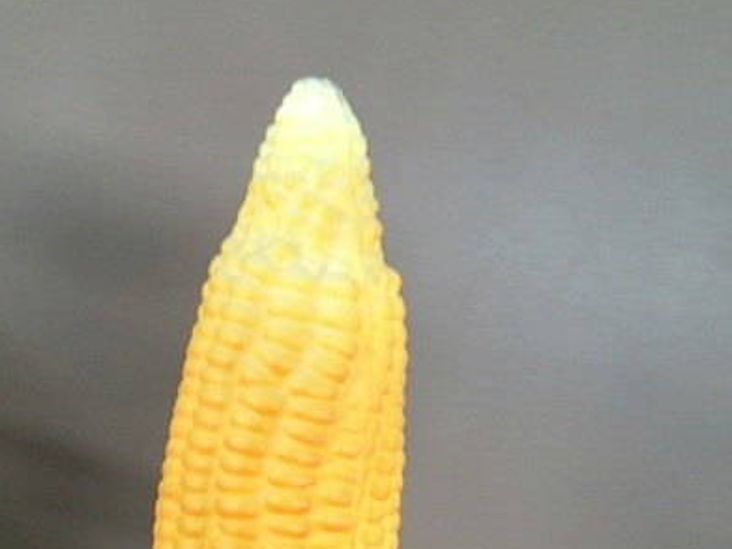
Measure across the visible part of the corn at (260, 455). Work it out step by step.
Real size: about 3.8 cm
Edges: (167, 447), (402, 468)
Size in the image = sqrt((402 - 167)^2 + (468 - 447)^2) = 236 px
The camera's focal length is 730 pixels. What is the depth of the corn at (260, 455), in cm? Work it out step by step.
Distance from the camera = focal length * real size / size in the image = 730 * 3.8 / 236 = 11.8 cm
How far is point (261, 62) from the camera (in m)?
0.339
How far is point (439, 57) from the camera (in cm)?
33.3
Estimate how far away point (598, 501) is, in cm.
36.9
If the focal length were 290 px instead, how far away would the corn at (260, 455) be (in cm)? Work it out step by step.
Distance from the camera = focal length * real size / size in the image = 290 * 3.8 / 236 = 4.7 cm
